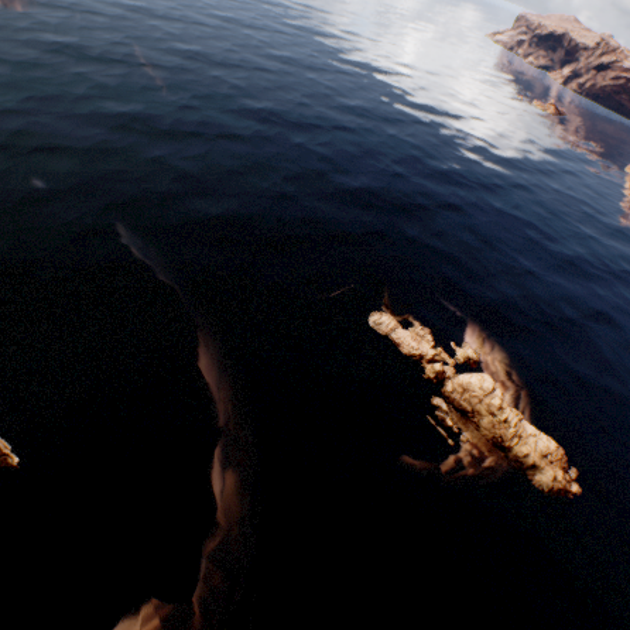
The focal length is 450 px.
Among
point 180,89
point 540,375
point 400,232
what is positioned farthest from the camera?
point 180,89

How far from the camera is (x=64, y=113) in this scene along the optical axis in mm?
43774

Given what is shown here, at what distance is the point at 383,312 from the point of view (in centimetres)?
3879

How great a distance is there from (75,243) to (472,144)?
68554 millimetres

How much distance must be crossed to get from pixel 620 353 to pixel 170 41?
2920 inches

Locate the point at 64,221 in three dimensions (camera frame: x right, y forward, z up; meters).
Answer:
(-19.68, 33.36, 7.39)

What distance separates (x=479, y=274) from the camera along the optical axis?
159ft

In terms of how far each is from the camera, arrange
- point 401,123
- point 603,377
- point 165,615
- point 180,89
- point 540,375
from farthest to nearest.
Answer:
point 401,123 > point 180,89 > point 603,377 > point 540,375 > point 165,615

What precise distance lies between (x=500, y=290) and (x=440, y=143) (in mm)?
36391

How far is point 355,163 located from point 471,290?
23376 mm

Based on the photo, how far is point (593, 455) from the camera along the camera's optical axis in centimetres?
3568

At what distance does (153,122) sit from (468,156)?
163 ft

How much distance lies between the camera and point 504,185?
2716 inches

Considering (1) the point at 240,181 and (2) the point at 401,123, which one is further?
(2) the point at 401,123

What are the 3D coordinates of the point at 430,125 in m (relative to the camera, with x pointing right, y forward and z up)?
(19.90, 78.69, 33.40)

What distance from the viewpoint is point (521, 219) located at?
6198 cm

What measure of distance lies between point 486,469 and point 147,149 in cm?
4135

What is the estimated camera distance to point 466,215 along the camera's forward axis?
57.5 meters

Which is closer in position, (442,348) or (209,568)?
(209,568)

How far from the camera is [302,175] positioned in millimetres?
51038

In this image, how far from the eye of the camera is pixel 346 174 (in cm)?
5485

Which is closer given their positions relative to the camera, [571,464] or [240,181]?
[571,464]

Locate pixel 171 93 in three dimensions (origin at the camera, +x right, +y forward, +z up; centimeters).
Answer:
(-1858, 5506, 2867)
